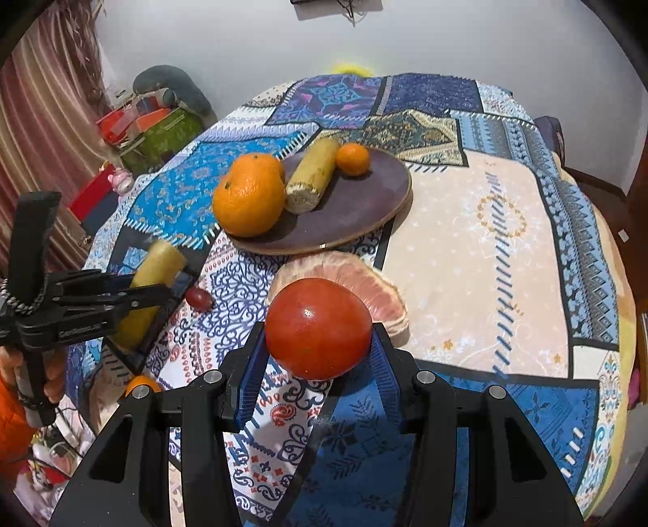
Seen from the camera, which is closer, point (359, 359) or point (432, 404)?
point (432, 404)

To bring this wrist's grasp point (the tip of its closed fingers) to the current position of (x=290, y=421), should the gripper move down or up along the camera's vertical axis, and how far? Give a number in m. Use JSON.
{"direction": "down", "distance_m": 0.054}

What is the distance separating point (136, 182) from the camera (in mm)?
374

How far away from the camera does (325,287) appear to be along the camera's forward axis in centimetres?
10.5

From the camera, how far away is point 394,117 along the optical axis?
0.35m

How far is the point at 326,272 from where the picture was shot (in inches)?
6.55

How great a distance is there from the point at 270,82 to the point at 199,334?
1.42m

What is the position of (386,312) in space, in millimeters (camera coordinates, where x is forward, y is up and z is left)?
(137, -25, -40)

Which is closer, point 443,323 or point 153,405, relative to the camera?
point 153,405

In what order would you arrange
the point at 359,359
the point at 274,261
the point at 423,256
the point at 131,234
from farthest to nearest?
the point at 131,234 > the point at 274,261 > the point at 423,256 > the point at 359,359

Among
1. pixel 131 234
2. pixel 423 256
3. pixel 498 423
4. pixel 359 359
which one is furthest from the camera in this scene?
pixel 131 234

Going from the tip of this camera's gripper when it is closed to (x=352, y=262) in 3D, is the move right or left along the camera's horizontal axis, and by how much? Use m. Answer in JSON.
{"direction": "right", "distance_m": 0.023}

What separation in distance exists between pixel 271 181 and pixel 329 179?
7.7 cm

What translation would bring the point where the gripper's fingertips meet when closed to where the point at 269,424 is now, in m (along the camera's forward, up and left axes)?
(0.001, -0.058, 0.030)

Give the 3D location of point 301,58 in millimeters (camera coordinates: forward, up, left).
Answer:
(950, 1076, 77)

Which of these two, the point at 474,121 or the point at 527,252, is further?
the point at 474,121

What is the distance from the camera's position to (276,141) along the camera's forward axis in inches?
14.88

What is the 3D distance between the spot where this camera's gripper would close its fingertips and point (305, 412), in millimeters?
48

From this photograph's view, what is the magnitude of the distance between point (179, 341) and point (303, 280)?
14.3 cm

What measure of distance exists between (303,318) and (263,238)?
0.13 meters

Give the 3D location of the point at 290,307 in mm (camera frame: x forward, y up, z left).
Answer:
(100, -15, 10)

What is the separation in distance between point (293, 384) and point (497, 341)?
138 mm

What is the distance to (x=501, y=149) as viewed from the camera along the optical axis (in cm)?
26.8

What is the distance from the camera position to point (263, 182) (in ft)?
0.62

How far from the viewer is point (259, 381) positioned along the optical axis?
0.09 meters

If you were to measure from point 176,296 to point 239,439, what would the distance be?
0.15m

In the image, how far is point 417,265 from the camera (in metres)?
0.18
